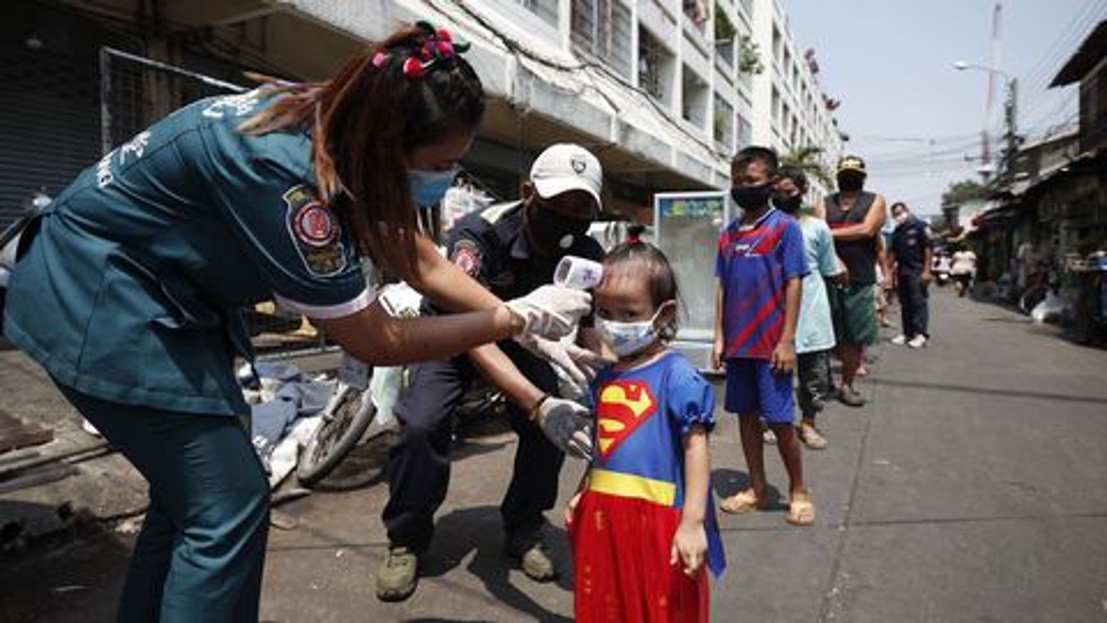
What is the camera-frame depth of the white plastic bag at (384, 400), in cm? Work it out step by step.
Edge pixels: (392, 366), (379, 425)
True span across the view ≈ 31.5 cm
Span in pixels = √((392 - 379)² + (425 - 366)²) = 60 px
Focal length ≈ 740 px
Depth = focal length × true span / span in pixels = 740 × 31.5 / 60 = 388.5 cm
